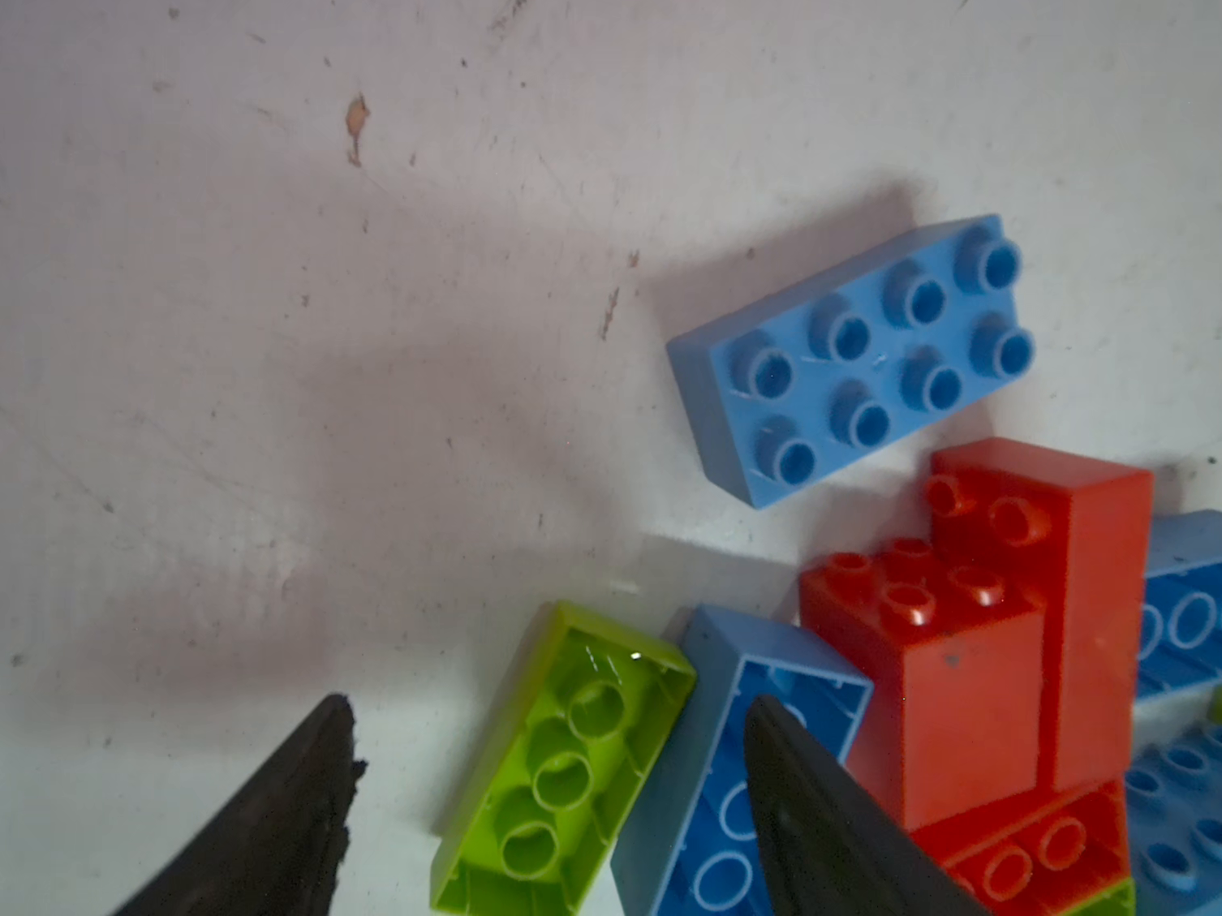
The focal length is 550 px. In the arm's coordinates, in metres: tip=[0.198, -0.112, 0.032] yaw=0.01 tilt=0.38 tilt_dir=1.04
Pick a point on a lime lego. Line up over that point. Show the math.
Lime lego: at (557, 768)
Spot straight below the gripper: (527, 673)
Gap right in the image ≈ 0.007 m
Gap up in the image ≈ -0.023 m
Image right, in the arm's axes = (cos(yaw), sin(yaw)) = (cos(0.01), sin(0.01)) = (1.000, 0.010)
Image up, in the arm's axes = (-sin(yaw), cos(yaw)) = (-0.010, 1.000)
Move = gap right × image right + gap up × image up = 0.007 × (1.000, 0.010) + (-0.023) × (-0.010, 1.000) = (0.007, -0.023) m
Target = tip + move = (0.198, -0.112) + (0.007, -0.023) = (0.205, -0.135) m
Distance to move = √(0.007² + (-0.023)²) = 0.024 m
Lined up to begin with (within 0.02 m)? 0.024 ≥ 0.02, so no
